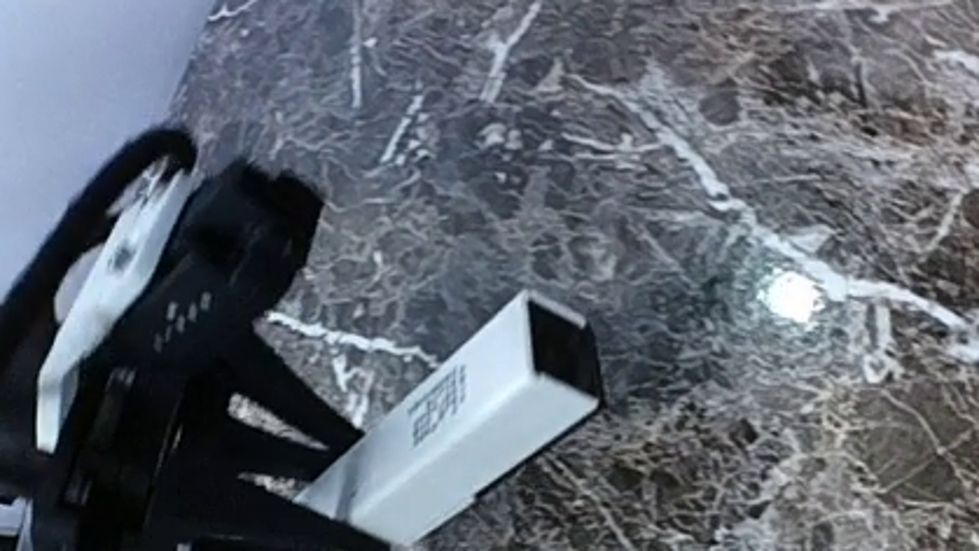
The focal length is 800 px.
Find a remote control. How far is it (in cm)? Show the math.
Location: (459, 419)
Edges: (421, 388), (503, 478)
Apparent size = √((503 − 421)² + (478 − 388)²) = 122 px
Actual size ≈ 3.3 cm
Depth = focal length × actual size ÷ apparent size = 800 × 3.3 ÷ 122 = 21.6 cm
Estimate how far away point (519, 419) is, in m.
0.192
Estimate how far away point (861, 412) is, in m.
0.190
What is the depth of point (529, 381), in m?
0.183
